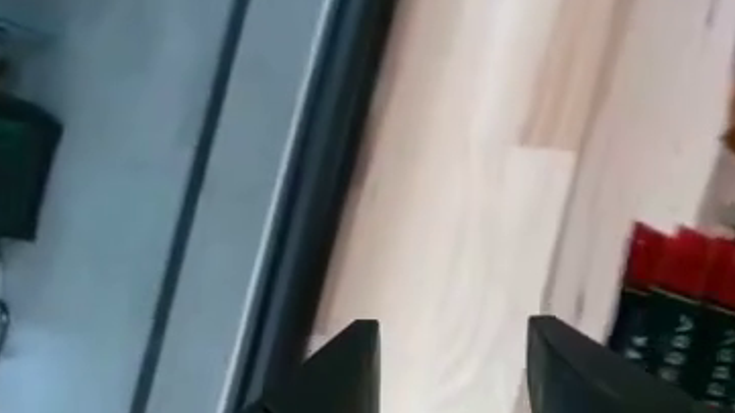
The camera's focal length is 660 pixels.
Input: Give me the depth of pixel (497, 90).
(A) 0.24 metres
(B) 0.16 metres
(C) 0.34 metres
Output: (A) 0.24 metres
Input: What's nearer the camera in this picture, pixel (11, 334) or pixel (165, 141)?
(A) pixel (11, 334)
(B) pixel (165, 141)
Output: (B) pixel (165, 141)
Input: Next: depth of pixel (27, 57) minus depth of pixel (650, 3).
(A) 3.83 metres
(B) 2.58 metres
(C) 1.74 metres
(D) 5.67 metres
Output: (B) 2.58 metres
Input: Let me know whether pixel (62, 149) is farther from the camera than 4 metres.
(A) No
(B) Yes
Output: (A) No
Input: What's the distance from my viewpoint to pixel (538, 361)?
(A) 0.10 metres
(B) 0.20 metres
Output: (A) 0.10 metres
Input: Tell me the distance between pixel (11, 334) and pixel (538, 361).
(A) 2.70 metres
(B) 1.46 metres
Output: (A) 2.70 metres
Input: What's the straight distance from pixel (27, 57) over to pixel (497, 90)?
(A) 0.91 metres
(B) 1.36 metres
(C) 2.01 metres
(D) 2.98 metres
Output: (D) 2.98 metres
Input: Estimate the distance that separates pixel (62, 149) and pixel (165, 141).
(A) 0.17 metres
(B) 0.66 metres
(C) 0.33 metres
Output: (B) 0.66 metres
